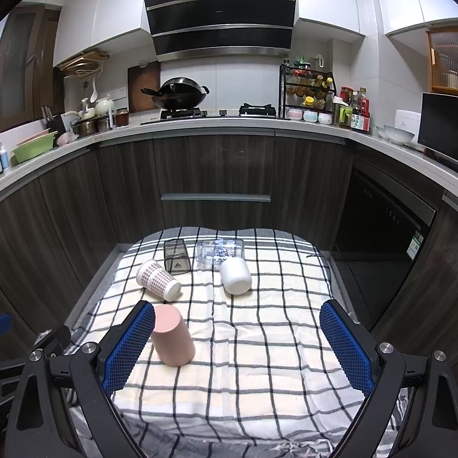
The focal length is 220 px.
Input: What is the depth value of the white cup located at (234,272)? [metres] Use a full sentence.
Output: The z-distance from the camera to the white cup located at (234,272) is 0.474 metres.
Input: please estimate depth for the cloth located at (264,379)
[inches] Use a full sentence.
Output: The distance from the camera to the cloth located at (264,379) is 12.7 inches.
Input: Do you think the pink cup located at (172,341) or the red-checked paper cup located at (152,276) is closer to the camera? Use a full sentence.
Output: Of the pink cup located at (172,341) and the red-checked paper cup located at (152,276), the camera is closer to the pink cup.
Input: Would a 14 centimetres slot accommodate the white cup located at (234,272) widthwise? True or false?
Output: True.
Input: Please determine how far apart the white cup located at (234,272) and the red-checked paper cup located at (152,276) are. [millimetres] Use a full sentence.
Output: The estimated distance from the red-checked paper cup located at (152,276) to the white cup located at (234,272) is 184 millimetres.
